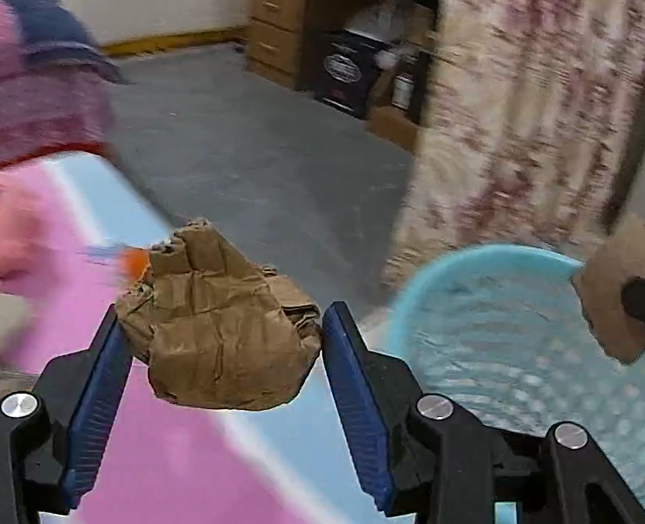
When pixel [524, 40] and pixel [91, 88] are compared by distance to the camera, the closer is pixel [524, 40].
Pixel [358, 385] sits 90 millimeters from the camera.
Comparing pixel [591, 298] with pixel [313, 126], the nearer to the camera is pixel [591, 298].
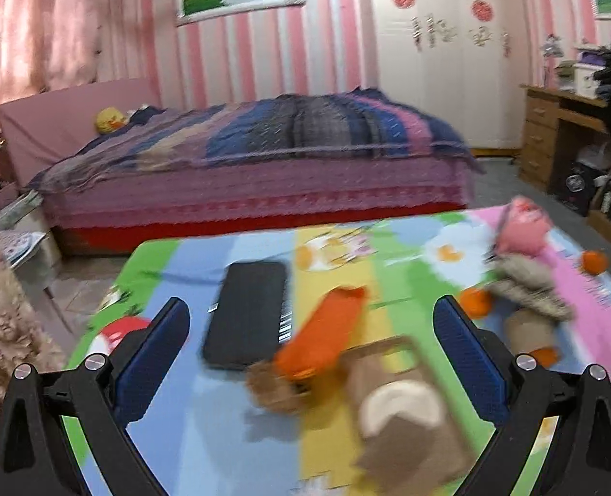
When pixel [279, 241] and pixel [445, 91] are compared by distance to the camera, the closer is pixel [279, 241].
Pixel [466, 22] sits 1694 millimeters from the camera.
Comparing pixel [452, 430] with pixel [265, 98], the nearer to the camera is pixel [452, 430].
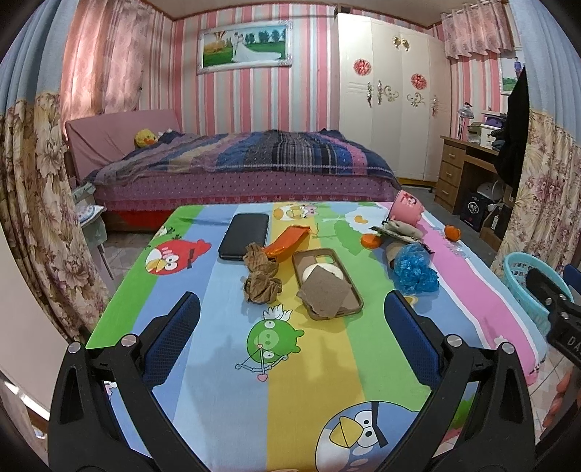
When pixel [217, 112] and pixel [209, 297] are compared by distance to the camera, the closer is pixel [209, 297].
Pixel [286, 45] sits 2222 millimeters from the camera.
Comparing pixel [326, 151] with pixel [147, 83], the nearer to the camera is pixel [326, 151].
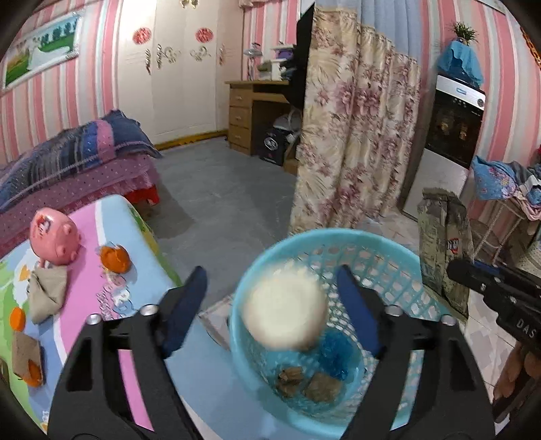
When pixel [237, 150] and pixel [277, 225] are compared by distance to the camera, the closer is pixel [277, 225].
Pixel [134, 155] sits 782 millimeters from the camera.
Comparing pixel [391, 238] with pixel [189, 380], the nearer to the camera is pixel [189, 380].
